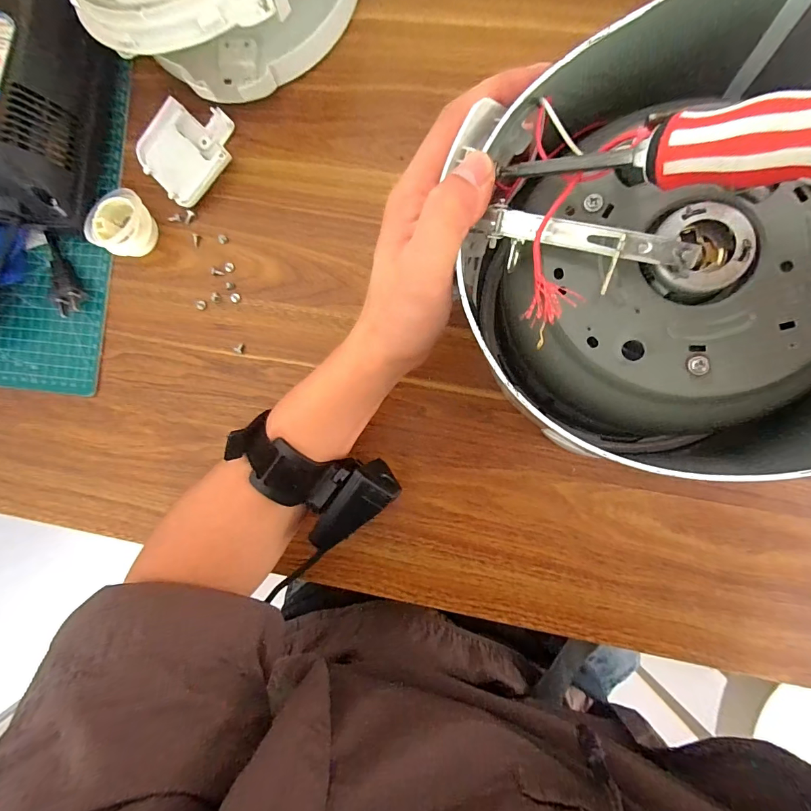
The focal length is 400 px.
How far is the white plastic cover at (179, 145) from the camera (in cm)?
34.1
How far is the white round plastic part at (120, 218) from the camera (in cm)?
34.1
